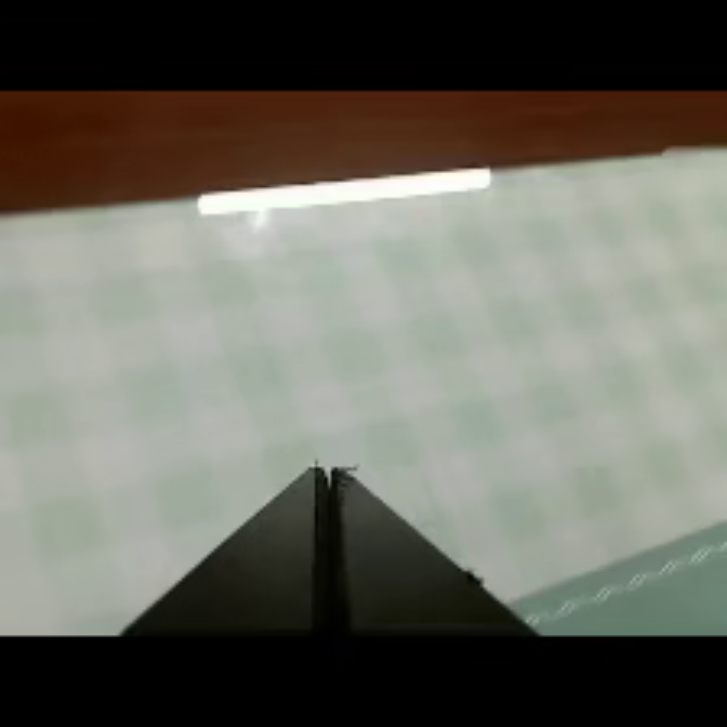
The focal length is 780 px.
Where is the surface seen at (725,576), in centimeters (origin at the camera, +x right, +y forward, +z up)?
(30.9, 62.4, -16.0)

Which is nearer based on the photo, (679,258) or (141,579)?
(141,579)

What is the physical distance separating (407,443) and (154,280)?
22.1 centimetres

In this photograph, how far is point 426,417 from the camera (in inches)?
23.45

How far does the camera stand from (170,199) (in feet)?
1.98

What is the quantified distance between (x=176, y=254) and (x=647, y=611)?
0.44m

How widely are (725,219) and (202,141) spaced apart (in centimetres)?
54.2

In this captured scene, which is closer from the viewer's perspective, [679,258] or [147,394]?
[147,394]

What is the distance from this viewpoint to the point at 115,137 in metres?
0.59

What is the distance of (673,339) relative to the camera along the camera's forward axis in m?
0.71

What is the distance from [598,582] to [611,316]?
0.24m

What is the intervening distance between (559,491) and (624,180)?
0.35m

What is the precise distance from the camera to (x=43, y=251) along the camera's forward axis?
548 millimetres

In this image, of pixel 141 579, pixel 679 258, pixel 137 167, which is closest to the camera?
pixel 141 579

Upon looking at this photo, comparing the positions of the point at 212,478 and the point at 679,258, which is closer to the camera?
the point at 212,478

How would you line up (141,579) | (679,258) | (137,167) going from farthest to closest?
(679,258) > (137,167) > (141,579)

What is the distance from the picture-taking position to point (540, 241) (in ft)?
2.33

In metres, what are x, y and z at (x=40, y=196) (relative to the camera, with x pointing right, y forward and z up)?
(-0.214, 0.560, 0.129)

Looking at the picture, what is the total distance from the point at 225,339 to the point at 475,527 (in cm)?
22.9

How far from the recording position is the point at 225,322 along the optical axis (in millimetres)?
575

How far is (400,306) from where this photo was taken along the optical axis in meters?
0.63

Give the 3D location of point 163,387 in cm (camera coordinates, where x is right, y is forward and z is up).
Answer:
(-12.0, 53.7, -0.8)

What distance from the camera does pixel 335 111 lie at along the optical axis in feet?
2.25
